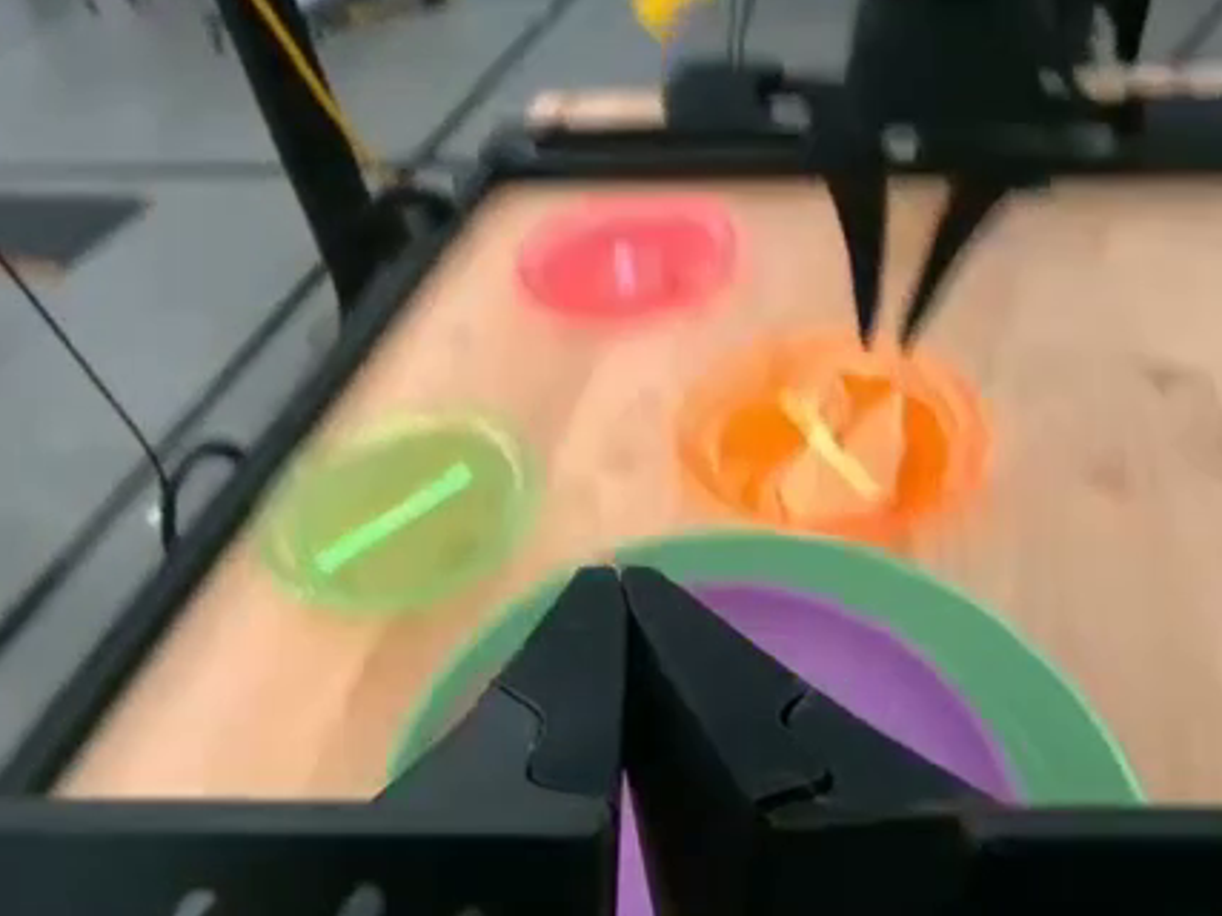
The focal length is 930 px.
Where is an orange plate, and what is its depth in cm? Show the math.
Location: (831, 430)
Edges: (683, 407), (985, 457)
Apparent size = sqrt((985 - 683)^2 + (457 - 407)^2) = 306 px
Physical size: about 16.0 cm
Distance from the camera = focal length * physical size / apparent size = 930 * 16.0 / 306 = 48.6 cm
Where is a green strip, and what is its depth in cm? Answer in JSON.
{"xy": [367, 536], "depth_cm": 50.7}
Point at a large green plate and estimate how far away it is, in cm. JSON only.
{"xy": [1060, 751], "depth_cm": 31.2}
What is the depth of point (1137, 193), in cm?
60.9
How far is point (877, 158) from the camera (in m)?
0.318
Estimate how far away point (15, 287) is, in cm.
303.0
